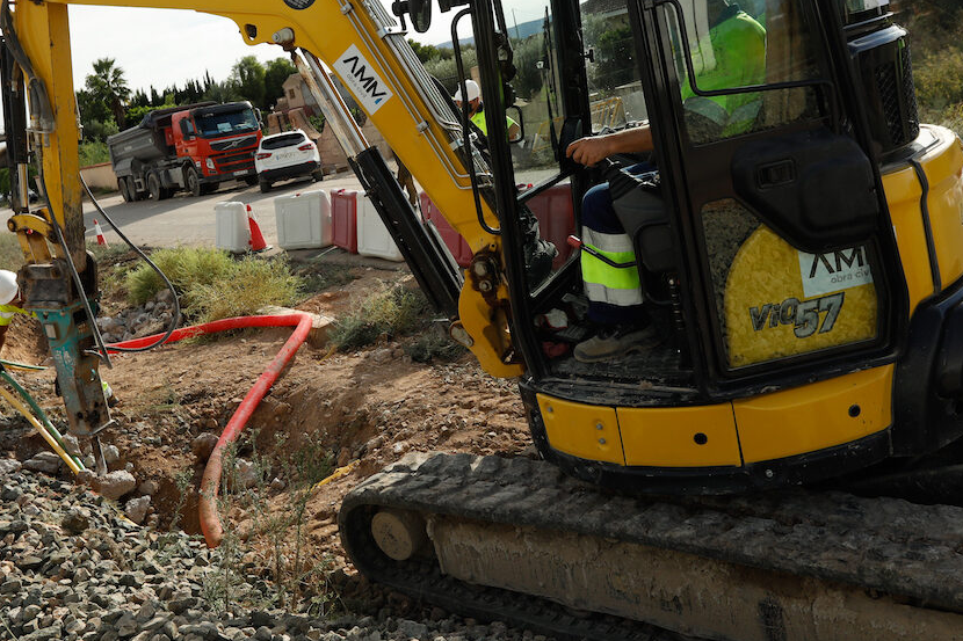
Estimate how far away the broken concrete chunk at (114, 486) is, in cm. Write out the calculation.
Endpoints: (98, 493), (131, 473)
Real span: about 23.7 cm
Apparent span = sqrt((131 - 98)^2 + (493 - 473)^2) = 39 px
Focal length: about 910 px
Distance = focal length * real span / apparent span = 910 * 23.7 / 39 = 553.0 cm
